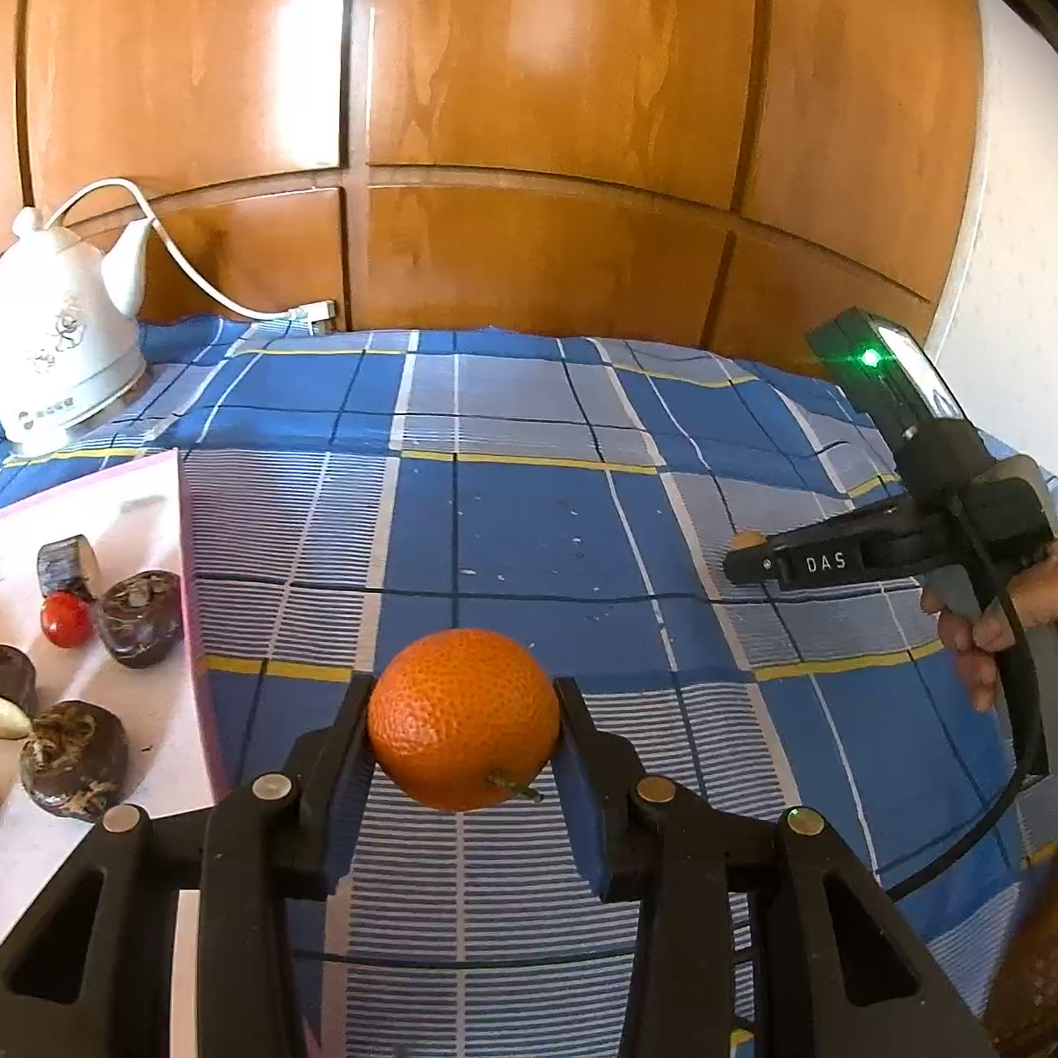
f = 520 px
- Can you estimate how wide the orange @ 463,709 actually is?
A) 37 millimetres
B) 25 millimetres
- A)
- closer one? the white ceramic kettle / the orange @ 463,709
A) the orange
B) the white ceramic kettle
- A)
